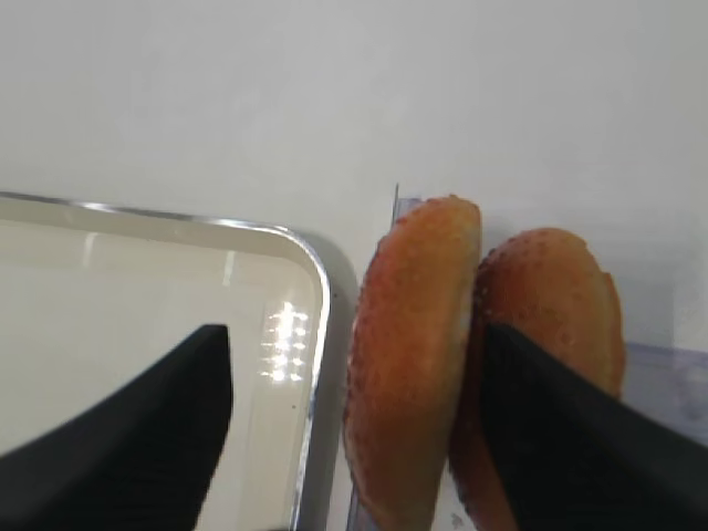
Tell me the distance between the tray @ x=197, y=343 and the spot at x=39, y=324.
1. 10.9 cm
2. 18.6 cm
2
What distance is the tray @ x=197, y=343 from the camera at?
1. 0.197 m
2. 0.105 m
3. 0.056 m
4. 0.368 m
2
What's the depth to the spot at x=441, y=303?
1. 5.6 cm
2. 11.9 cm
2
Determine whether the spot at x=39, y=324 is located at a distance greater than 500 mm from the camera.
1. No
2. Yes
1
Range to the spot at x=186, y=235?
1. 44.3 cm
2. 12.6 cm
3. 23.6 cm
3
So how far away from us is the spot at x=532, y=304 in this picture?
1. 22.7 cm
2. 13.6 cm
2
